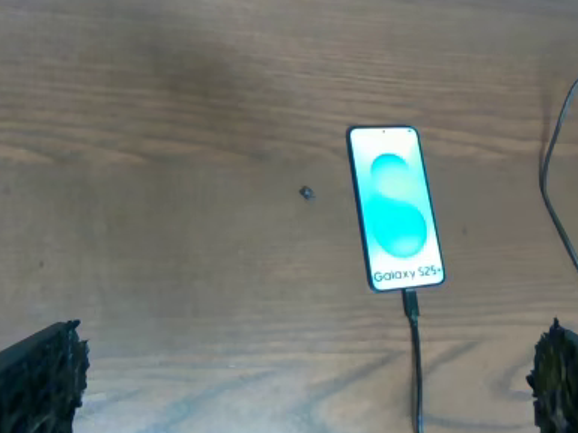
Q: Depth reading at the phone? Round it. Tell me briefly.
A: That's 47 cm.
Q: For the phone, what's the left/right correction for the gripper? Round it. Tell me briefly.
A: Best guess: 7 cm to the right.
